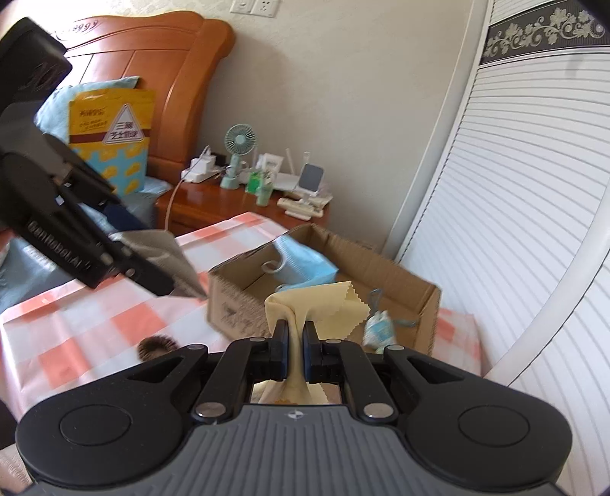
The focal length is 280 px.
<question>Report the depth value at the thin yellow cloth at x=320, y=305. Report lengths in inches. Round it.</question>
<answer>6 inches.</answer>
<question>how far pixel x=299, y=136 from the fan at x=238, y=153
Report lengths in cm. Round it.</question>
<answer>26 centimetres.</answer>
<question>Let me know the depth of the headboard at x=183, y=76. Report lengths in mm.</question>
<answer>745 millimetres.</answer>
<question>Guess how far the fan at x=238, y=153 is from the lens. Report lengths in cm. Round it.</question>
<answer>85 centimetres.</answer>
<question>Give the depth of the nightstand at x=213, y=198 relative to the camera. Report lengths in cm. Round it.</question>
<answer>80 centimetres.</answer>
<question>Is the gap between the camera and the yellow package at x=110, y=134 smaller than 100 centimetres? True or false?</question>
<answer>True.</answer>
